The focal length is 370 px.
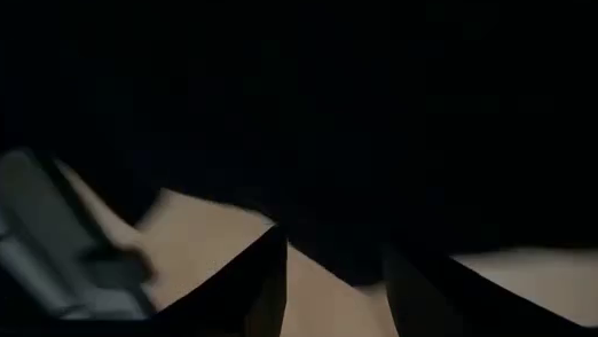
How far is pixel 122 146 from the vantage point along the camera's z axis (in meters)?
0.20

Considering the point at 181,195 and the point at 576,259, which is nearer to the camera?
the point at 576,259

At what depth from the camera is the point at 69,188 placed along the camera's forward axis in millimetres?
227

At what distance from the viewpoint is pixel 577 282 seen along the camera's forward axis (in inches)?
5.88

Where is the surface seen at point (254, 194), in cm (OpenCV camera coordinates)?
(-2.2, 1.3, 18.2)

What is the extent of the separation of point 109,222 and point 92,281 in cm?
5.8

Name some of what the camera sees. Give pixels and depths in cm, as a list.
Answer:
- black garment [353,267]: 18.4 cm

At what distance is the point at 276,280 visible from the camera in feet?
0.27

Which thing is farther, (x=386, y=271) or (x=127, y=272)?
(x=127, y=272)

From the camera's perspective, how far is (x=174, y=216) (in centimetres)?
20.8

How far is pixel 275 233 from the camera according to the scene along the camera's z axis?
9.7cm

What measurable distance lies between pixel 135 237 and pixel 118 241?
0.02 metres

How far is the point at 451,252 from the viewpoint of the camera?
16.2 centimetres

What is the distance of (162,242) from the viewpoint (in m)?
0.22

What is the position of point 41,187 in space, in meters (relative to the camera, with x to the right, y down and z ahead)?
(-0.165, 0.012, 0.234)

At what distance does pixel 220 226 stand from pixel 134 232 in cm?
6.5

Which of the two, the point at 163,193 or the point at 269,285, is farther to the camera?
the point at 163,193

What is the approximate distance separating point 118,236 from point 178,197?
65 millimetres
